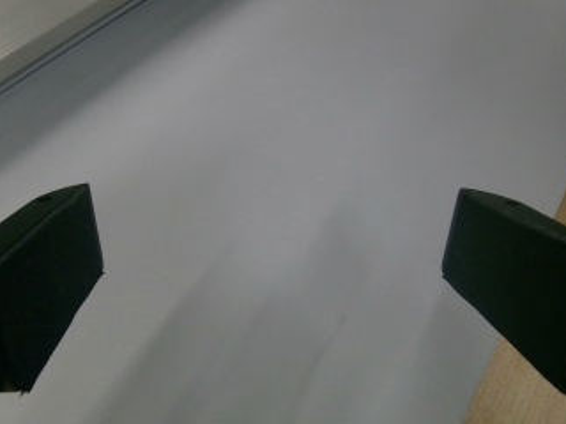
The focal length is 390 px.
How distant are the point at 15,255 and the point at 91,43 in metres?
0.18

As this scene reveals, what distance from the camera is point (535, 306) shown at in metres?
0.07

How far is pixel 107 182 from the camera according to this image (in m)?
0.16

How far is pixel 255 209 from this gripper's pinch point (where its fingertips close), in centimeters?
4.5

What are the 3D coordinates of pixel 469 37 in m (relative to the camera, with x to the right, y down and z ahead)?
(0.103, -0.097, 0.224)

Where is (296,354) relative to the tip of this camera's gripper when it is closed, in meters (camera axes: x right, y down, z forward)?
(0.005, 0.045, 0.015)

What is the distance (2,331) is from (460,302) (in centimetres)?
13.7

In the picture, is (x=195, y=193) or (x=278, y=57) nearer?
(x=195, y=193)

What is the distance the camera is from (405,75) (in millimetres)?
205

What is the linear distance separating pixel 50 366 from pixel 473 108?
0.21 meters

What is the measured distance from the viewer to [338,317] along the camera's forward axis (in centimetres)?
13.5

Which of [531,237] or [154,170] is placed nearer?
[531,237]

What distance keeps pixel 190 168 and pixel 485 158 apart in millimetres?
130

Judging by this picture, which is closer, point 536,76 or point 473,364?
point 473,364

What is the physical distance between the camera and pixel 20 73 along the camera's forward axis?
0.18 metres

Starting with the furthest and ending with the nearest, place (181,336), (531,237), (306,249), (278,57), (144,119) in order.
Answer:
1. (278,57)
2. (144,119)
3. (306,249)
4. (181,336)
5. (531,237)

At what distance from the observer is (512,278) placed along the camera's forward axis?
7.8cm

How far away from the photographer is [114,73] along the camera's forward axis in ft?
0.63

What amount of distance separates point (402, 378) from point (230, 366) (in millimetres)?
55

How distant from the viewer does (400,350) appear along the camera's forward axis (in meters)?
0.13

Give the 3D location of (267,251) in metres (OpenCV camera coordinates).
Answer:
(-0.006, 0.015, 0.146)

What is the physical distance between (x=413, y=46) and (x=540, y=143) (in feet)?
0.27

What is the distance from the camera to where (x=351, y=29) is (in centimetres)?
22.3

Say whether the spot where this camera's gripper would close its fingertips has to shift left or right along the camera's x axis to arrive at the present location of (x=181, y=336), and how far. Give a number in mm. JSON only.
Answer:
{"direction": "left", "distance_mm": 33}

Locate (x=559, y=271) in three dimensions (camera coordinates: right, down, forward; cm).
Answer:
(4.6, 1.0, 6.9)

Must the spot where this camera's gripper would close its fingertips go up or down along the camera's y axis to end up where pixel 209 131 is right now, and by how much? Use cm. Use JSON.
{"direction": "up", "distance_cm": 4.0}

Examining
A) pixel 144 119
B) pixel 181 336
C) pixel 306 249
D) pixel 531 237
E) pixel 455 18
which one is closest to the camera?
pixel 531 237
